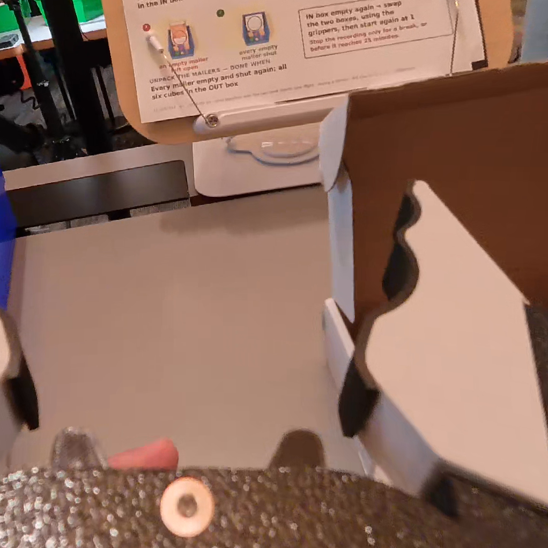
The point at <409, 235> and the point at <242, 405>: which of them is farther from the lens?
point at <242, 405>
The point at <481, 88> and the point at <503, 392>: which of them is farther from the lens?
point at <481, 88>
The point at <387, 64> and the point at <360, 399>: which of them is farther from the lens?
point at <387, 64>
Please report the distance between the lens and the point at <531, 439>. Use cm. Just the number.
7
